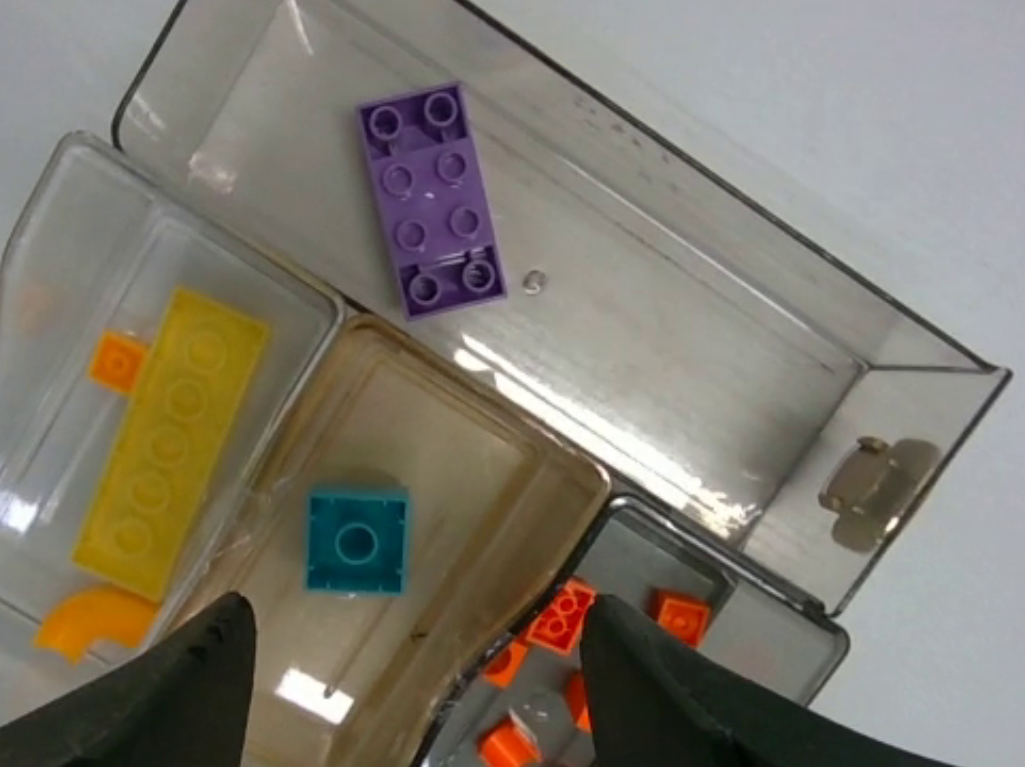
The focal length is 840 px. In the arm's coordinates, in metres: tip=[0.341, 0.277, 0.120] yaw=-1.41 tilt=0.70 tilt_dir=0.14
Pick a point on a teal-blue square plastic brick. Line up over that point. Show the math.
Teal-blue square plastic brick: at (359, 525)
Where the gripper would land: (413, 511)
Error right in the picture ≈ -0.017 m
Error up in the picture ≈ -0.004 m
Picture right, in the arm's axes = (cos(yaw), sin(yaw)) = (cos(-1.41), sin(-1.41)) = (0.160, -0.987)
Picture up, in the arm's axes = (-sin(yaw), cos(yaw)) = (0.987, 0.160)
Move = error right * picture right + error up * picture up = -0.017 * (0.160, -0.987) + (-0.004) * (0.987, 0.160) = (-0.007, 0.016) m
New position = tip + move = (0.341, 0.277) + (-0.007, 0.016) = (0.334, 0.293) m
Distance to move = sqrt((-0.007)^2 + 0.016^2) = 0.017 m
Lined up before the move (within 0.02 m)? 0.017 < 0.02, so yes
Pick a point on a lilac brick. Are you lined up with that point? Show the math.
Lilac brick: at (414, 135)
Where the gripper would land: (413, 511)
Error right in the picture ≈ 0.001 m
Error up in the picture ≈ 0.110 m
Picture right, in the arm's axes = (cos(yaw), sin(yaw)) = (cos(-1.41), sin(-1.41)) = (0.160, -0.987)
Picture up, in the arm's axes = (-sin(yaw), cos(yaw)) = (0.987, 0.160)
Move = error right * picture right + error up * picture up = 0.001 * (0.160, -0.987) + 0.110 * (0.987, 0.160) = (0.109, 0.017) m
New position = tip + move = (0.341, 0.277) + (0.109, 0.017) = (0.450, 0.294) m
Distance to move = sqrt(0.109^2 + 0.017^2) = 0.110 m
Lined up (within 0.02 m)? 0.110 >= 0.02, so no
